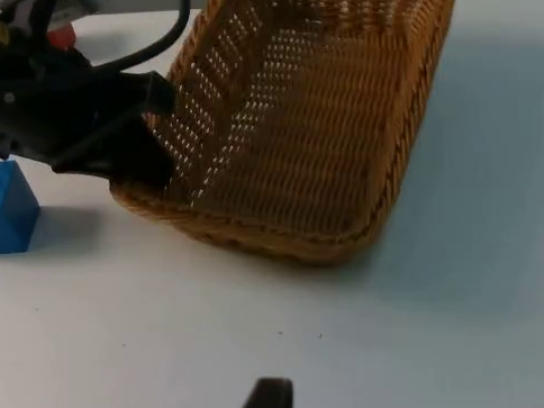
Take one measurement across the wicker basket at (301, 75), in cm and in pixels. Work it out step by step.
True size ≈ 19.4 cm
Edges: (178, 58), (414, 133)
Apparent size = √((414 − 178)² + (133 − 58)²) = 248 px
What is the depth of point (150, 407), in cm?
43.1
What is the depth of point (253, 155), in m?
0.56
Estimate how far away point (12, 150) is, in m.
0.45
